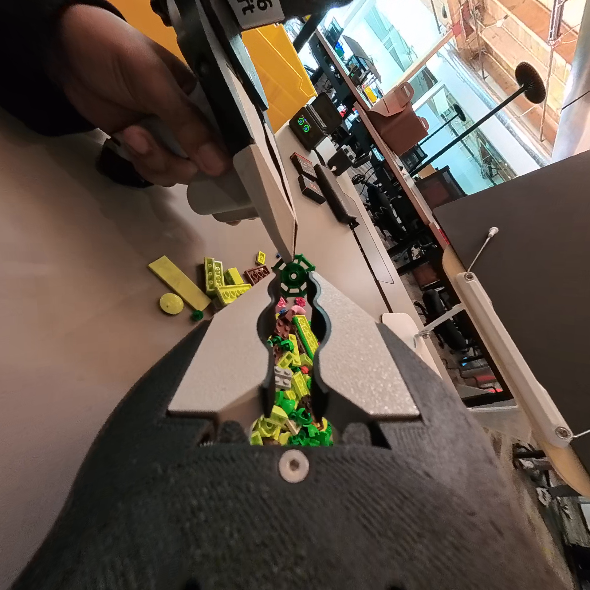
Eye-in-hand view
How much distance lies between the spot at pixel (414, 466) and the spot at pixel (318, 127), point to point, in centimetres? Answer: 62.1 centimetres
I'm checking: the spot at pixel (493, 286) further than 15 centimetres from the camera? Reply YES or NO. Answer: YES
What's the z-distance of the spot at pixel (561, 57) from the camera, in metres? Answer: It's roughly 3.605 metres from the lens.
